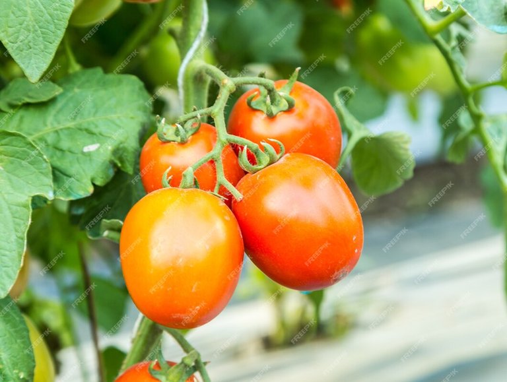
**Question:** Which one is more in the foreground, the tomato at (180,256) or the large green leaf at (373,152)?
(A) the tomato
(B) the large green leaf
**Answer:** A

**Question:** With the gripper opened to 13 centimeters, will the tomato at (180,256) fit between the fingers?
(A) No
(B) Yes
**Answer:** B

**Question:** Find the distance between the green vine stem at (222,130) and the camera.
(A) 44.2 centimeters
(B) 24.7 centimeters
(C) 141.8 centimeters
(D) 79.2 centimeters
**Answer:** A

